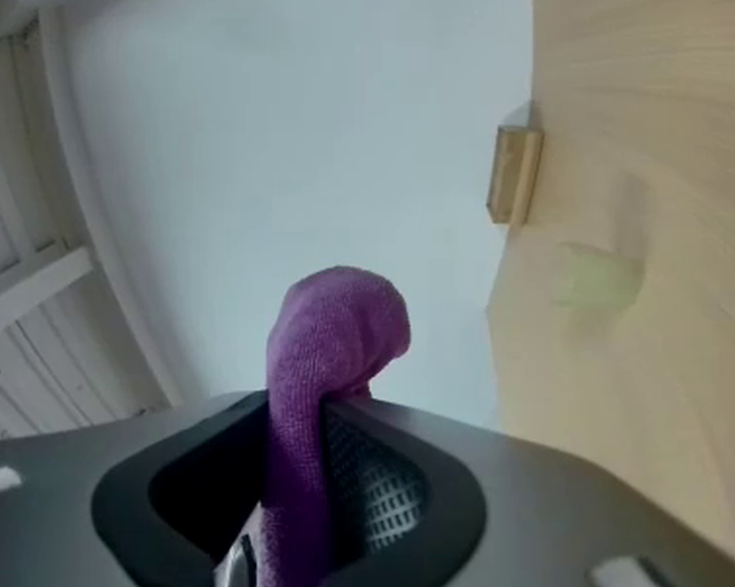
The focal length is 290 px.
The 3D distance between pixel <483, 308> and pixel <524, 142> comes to 52.4 cm.
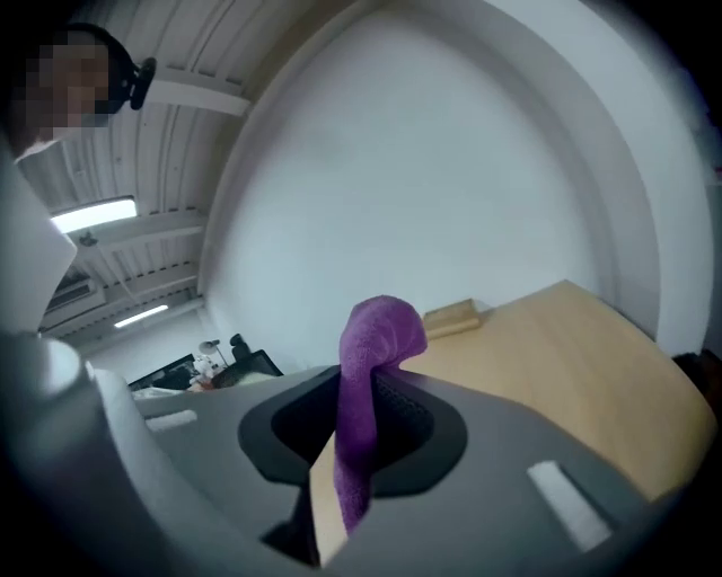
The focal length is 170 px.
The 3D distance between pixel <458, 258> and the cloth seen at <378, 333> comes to 62.9 cm.
